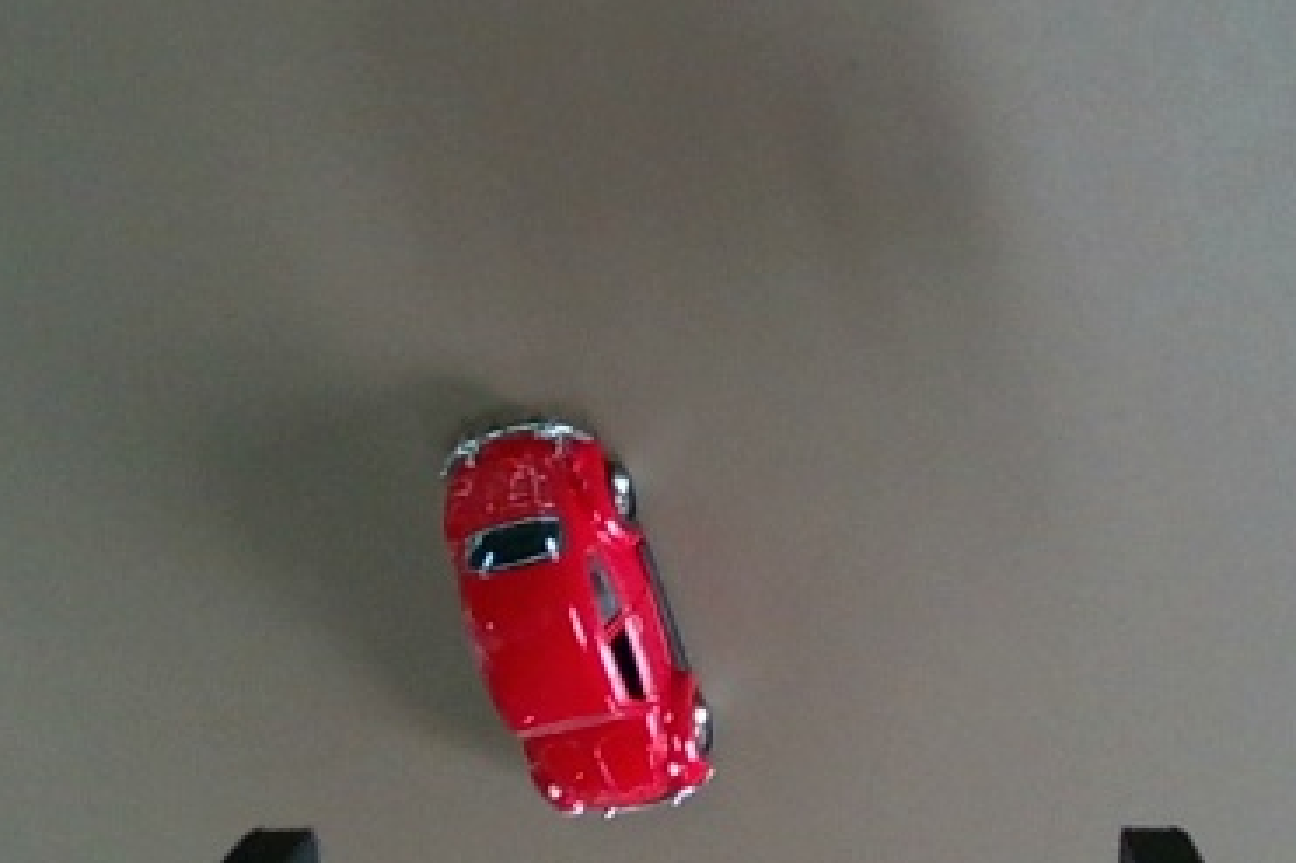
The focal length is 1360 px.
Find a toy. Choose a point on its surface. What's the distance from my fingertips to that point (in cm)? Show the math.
Where the fingertips would meet: at (722, 855), depth ≈ 16.4 cm
Toy: at (571, 616), depth ≈ 32.6 cm
Ahead = object depth - fingertip depth = 32.6 - 16.4 = 16.2 cm
Right of the fingertips ≈ -4.7 cm
Down from the fingertips ≈ 0.4 cm
Straight-line distance = √(ahead² + right² + down²) = √(16.2² + (-4.7)² + 0.4²) = 16.9 cm
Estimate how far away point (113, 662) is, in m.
0.388
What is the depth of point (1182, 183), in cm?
32.1
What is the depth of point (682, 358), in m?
0.346
